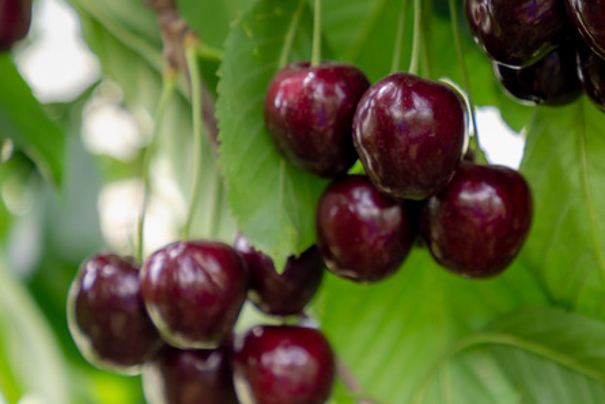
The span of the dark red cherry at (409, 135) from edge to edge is 1.0 inches.
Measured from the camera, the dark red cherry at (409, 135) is 12.2 inches away.
